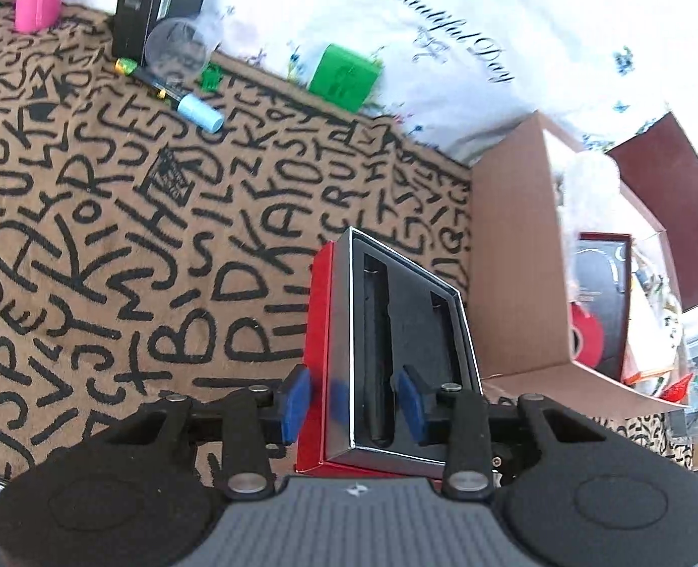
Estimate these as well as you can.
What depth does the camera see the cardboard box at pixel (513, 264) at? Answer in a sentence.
It's roughly 29.1 centimeters from the lens.
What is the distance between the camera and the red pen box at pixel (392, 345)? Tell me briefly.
Somewhere near 15.2 centimeters.
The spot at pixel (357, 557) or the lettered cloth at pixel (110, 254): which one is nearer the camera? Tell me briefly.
The spot at pixel (357, 557).
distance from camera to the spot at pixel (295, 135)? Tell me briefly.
32.0 centimeters from the camera.
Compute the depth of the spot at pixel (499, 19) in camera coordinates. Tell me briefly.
Somewhere near 26.2 centimeters.
